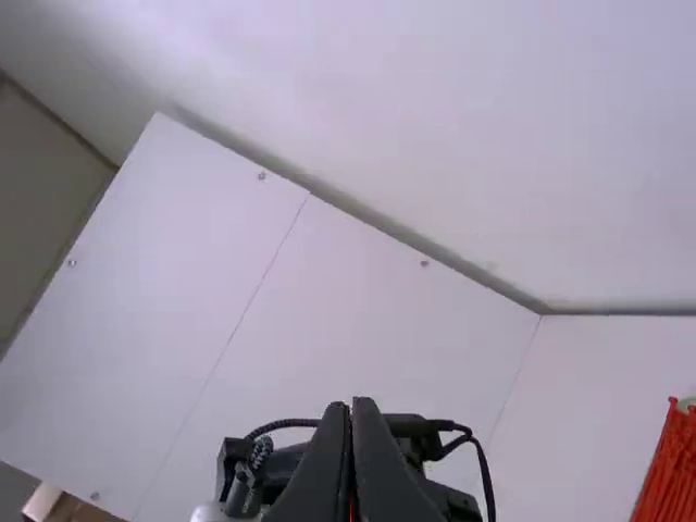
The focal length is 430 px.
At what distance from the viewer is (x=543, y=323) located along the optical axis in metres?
0.966

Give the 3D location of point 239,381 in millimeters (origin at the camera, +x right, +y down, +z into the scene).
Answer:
(-229, 241, 891)

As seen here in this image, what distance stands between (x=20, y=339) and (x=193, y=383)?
35.1cm

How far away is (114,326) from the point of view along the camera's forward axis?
874 millimetres

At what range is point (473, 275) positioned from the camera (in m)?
1.021

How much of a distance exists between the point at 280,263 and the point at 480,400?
53.5 centimetres

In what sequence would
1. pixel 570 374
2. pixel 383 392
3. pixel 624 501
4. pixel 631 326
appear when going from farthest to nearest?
1. pixel 383 392
2. pixel 570 374
3. pixel 631 326
4. pixel 624 501

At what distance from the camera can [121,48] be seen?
0.849 meters

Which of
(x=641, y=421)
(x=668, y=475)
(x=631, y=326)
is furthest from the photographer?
(x=631, y=326)

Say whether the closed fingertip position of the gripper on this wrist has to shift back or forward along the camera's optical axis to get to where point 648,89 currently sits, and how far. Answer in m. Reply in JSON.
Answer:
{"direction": "forward", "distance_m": 0.253}

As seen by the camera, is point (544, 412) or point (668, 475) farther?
point (544, 412)

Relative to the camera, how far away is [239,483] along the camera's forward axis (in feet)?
0.646

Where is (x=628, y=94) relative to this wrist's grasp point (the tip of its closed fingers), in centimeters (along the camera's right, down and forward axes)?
(23.9, -18.3, 26.8)

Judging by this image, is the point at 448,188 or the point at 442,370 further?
the point at 442,370

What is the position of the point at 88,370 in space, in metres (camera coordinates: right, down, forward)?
(-0.528, 0.211, 0.856)

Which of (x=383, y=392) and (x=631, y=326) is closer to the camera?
(x=631, y=326)

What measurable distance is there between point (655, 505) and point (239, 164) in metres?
0.912

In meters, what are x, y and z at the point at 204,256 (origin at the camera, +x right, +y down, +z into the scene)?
(-0.310, -0.021, 0.915)

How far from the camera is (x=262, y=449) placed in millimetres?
200

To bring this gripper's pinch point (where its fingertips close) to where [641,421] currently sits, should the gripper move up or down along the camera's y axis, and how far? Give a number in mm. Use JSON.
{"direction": "down", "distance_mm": 187}

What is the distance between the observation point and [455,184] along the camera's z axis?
67.7 centimetres

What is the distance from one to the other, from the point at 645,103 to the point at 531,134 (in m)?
0.125

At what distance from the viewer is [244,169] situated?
94.6cm

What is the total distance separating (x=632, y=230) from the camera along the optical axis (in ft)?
1.771

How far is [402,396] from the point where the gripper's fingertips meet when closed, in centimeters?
87.3

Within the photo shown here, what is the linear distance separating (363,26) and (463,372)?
2.407ft

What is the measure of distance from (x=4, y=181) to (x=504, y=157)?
6.663ft
